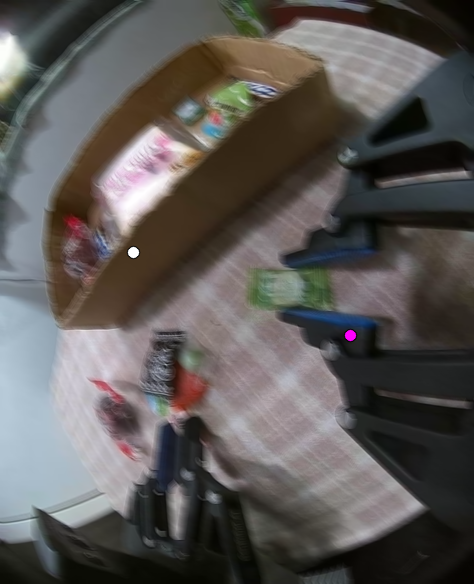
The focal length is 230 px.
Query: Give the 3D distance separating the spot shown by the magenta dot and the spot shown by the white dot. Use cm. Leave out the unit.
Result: 11.2
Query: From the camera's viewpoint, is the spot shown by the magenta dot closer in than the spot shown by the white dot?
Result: yep
